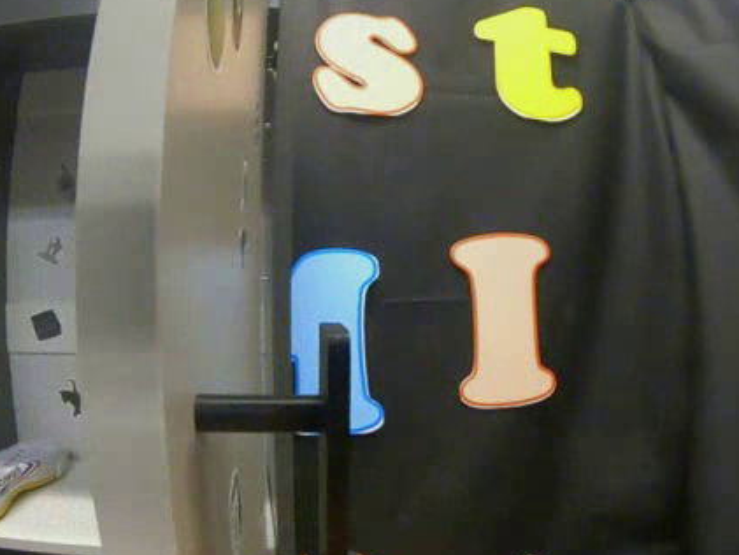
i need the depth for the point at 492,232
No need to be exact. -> about 40 centimetres
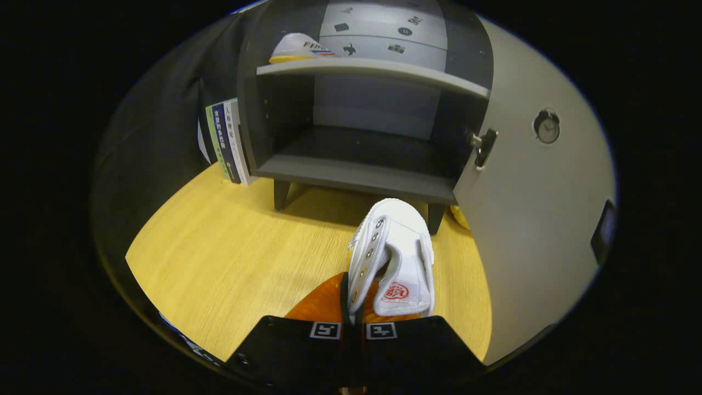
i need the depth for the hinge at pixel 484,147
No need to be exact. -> about 16 centimetres
